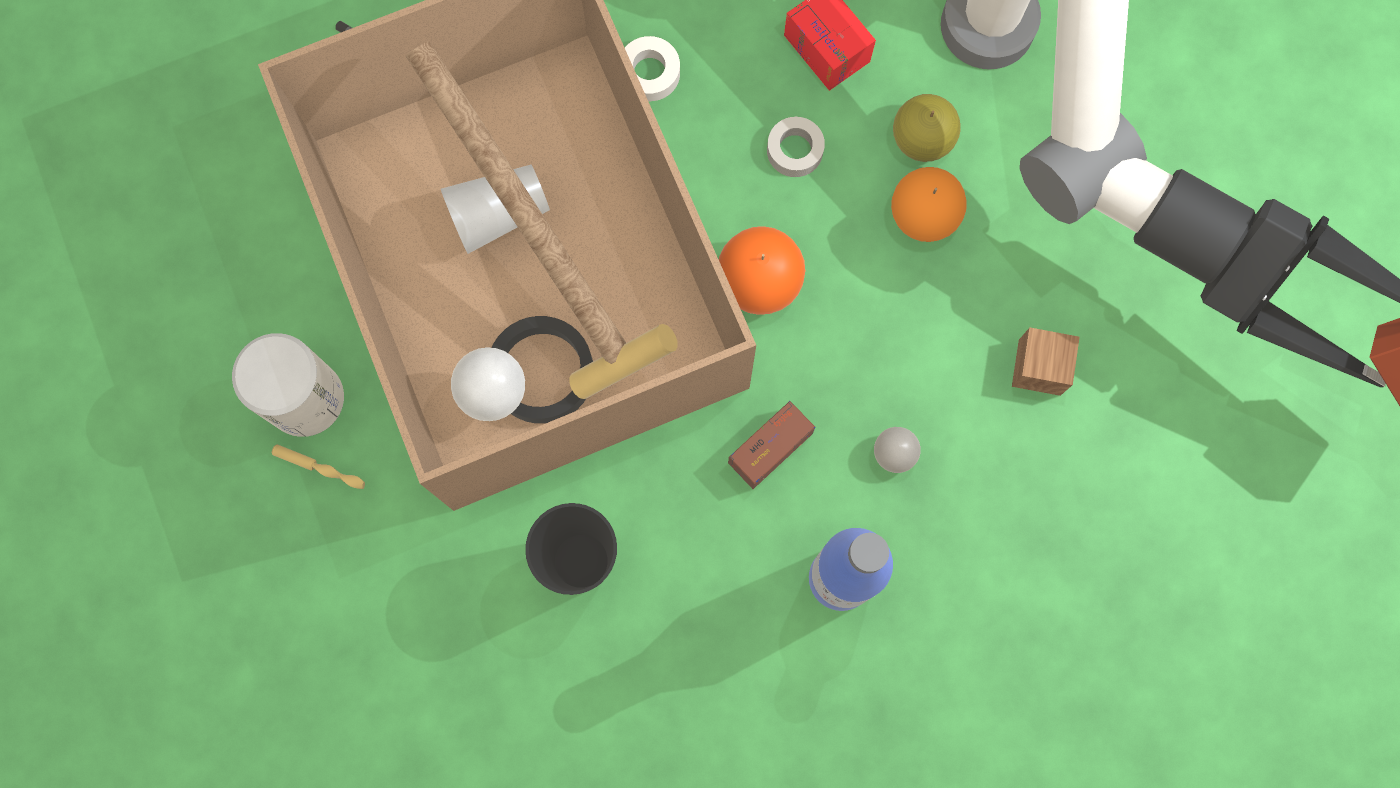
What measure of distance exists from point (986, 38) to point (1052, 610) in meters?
0.55

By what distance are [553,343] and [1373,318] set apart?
78.5 centimetres

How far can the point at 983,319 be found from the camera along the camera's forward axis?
1.41m

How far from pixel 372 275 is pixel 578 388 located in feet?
0.80

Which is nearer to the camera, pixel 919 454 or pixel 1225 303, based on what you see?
pixel 1225 303

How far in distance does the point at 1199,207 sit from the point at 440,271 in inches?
27.27

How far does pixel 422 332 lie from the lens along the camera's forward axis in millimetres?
1399

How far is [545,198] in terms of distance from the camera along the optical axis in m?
1.38

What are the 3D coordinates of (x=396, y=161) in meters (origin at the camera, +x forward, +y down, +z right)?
(1.435, -0.227, -0.297)

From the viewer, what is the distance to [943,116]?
1.39 metres

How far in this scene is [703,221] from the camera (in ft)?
4.68

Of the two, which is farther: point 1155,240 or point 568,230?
point 568,230

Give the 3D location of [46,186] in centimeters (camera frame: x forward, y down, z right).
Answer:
(143.3, -20.3, -63.8)

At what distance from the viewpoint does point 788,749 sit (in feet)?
4.33

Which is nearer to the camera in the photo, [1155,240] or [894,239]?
[1155,240]

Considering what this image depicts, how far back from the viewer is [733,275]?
134.6 cm

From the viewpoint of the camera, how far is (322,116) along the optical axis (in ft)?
4.59
